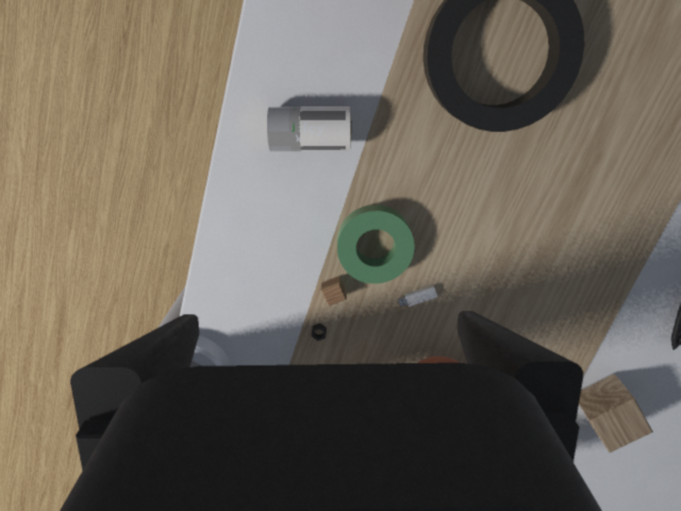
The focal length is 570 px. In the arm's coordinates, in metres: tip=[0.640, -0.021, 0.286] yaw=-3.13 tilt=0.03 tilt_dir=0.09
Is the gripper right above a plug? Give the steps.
Plug: at (418, 296)
Going straight down, the gripper lands at: (338, 149)
Error right in the image: about 0.069 m
Error up in the image: about -0.123 m
Image right, in the arm's axes = (cos(yaw), sin(yaw)) = (cos(-3.13), sin(-3.13)) = (-1.000, -0.012)
Image up, in the arm's axes = (-sin(yaw), cos(yaw)) = (0.012, -1.000)
Move = error right * image right + error up * image up = 0.069 * (-1.000, -0.012) + (-0.123) * (0.012, -1.000) = (-0.070, 0.122) m
Target = tip + move = (0.640, -0.021) + (-0.070, 0.122) = (0.570, 0.101) m
Distance to move = sqrt((-0.070)^2 + 0.122^2) = 0.141 m
Lined up (within 0.02 m)? 0.141 >= 0.02, so no
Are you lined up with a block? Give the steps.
Block: at (333, 291)
Going straight down, the gripper lands at: (338, 149)
Error right in the image: about -0.004 m
Error up in the image: about -0.114 m
Image right, in the arm's axes = (cos(yaw), sin(yaw)) = (cos(-3.13), sin(-3.13)) = (-1.000, -0.012)
Image up, in the arm's axes = (-sin(yaw), cos(yaw)) = (0.012, -1.000)
Move = error right * image right + error up * image up = -0.004 * (-1.000, -0.012) + (-0.114) * (0.012, -1.000) = (0.003, 0.114) m
Target = tip + move = (0.640, -0.021) + (0.003, 0.114) = (0.643, 0.093) m
Distance to move = sqrt(0.003^2 + 0.114^2) = 0.114 m
Lined up (within 0.02 m)? 0.114 >= 0.02, so no
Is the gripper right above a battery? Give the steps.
Battery: at (309, 128)
Going straight down, the gripper lands at: (338, 149)
Error right in the image: about -0.022 m
Error up in the image: about 0.021 m
Image right, in the arm's axes = (cos(yaw), sin(yaw)) = (cos(-3.13), sin(-3.13)) = (-1.000, -0.012)
Image up, in the arm's axes = (-sin(yaw), cos(yaw)) = (0.012, -1.000)
Move = error right * image right + error up * image up = -0.022 * (-1.000, -0.012) + 0.021 * (0.012, -1.000) = (0.022, -0.021) m
Target = tip + move = (0.640, -0.021) + (0.022, -0.021) = (0.662, -0.042) m
Distance to move = sqrt(0.022^2 + (-0.021)^2) = 0.030 m
Lined up (within 0.02 m)? 0.030 >= 0.02, so no
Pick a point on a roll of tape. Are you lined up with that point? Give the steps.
Roll of tape: at (379, 265)
Going straight down, the gripper lands at: (338, 149)
Error right in the image: about 0.033 m
Error up in the image: about -0.091 m
Image right, in the arm's axes = (cos(yaw), sin(yaw)) = (cos(-3.13), sin(-3.13)) = (-1.000, -0.012)
Image up, in the arm's axes = (-sin(yaw), cos(yaw)) = (0.012, -1.000)
Move = error right * image right + error up * image up = 0.033 * (-1.000, -0.012) + (-0.091) * (0.012, -1.000) = (-0.034, 0.091) m
Target = tip + move = (0.640, -0.021) + (-0.034, 0.091) = (0.606, 0.070) m
Distance to move = sqrt((-0.034)^2 + 0.091^2) = 0.097 m
Lined up (within 0.02 m)? 0.097 >= 0.02, so no
